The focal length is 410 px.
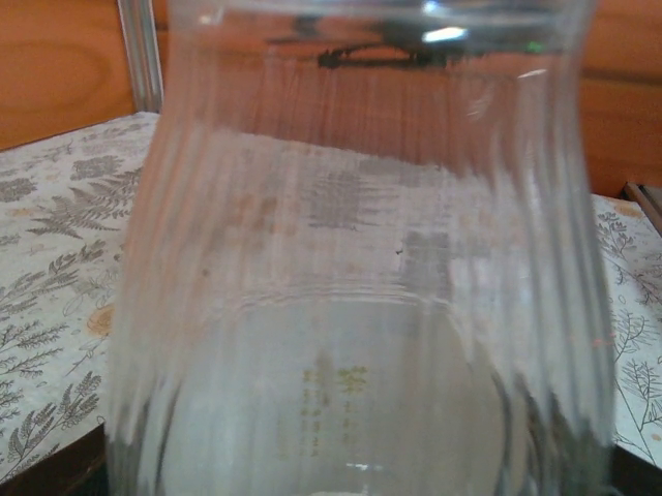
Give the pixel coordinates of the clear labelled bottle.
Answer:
(331, 310)

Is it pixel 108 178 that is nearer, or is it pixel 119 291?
pixel 119 291

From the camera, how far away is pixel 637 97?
0.463m

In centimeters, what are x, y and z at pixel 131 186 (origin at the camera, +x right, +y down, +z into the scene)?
(-20.3, -6.2, 40.8)

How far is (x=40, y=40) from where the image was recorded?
52.0 centimetres

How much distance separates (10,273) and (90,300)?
7.0cm

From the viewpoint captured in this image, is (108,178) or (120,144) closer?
(108,178)

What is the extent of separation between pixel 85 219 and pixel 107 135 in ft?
0.785

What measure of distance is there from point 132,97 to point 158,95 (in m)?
0.043

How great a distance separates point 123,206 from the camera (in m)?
0.371

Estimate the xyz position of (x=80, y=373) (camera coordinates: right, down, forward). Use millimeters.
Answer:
(-133, 67, 211)

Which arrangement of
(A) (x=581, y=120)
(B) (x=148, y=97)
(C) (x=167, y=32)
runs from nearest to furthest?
(A) (x=581, y=120) < (C) (x=167, y=32) < (B) (x=148, y=97)

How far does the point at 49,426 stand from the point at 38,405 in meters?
0.015

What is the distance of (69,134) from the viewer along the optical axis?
52.5 centimetres

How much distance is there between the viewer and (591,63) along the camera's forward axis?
460 millimetres

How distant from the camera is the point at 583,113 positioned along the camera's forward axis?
485 millimetres

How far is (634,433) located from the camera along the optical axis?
8.03 inches

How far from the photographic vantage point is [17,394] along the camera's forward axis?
7.80 inches
